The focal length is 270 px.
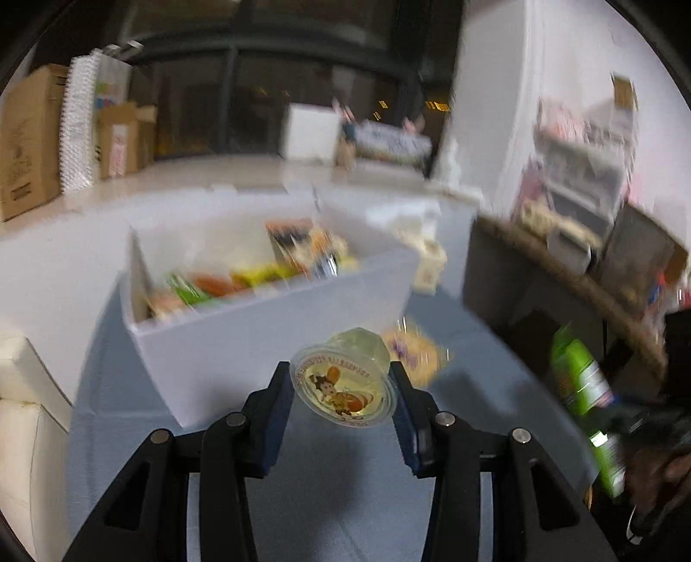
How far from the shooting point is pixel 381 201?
1.683ft

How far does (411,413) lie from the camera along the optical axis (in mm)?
81

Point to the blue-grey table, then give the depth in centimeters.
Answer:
(328, 510), 15.5 centimeters

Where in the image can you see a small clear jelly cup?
(343, 389)

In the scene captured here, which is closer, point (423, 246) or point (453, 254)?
point (423, 246)

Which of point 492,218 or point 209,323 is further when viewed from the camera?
point 492,218

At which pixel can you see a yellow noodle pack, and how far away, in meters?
(415, 350), 0.293 meters

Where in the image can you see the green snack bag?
(583,389)

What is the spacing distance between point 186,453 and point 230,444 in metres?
0.017

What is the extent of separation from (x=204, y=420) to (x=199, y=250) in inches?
8.56

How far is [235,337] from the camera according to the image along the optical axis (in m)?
0.172

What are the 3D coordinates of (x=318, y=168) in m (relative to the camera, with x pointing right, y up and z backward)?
(-0.058, 0.353, -0.657)

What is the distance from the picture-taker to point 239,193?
1.296 ft

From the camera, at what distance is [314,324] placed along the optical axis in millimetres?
221

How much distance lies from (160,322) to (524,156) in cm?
91.8

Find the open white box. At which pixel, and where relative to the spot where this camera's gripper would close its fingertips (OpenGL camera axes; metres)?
(242, 342), offset (-0.070, 0.004, -0.049)

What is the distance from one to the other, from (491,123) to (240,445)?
0.910m

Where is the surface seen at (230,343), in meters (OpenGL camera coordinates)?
(-0.076, -0.031, -0.173)

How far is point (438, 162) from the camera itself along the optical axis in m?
0.763

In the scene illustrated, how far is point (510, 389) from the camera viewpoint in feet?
0.924

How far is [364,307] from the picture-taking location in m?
0.258

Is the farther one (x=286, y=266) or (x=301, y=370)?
(x=286, y=266)
